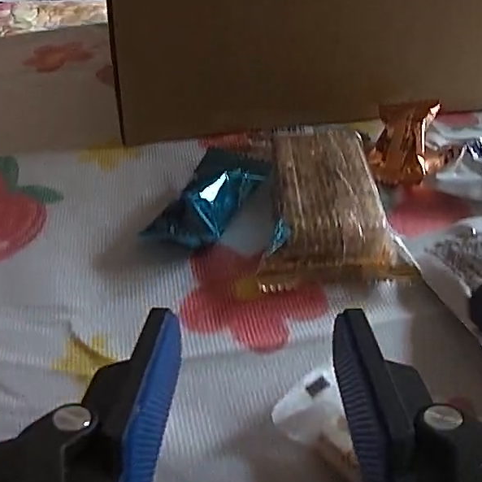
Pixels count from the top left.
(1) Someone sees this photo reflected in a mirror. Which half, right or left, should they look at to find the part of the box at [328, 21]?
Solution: Left.
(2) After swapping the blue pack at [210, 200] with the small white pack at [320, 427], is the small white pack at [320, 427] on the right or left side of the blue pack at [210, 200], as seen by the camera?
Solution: Left.
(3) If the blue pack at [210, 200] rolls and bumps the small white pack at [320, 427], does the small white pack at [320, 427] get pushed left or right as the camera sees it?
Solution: Right.
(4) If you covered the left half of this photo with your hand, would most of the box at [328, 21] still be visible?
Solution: Yes.
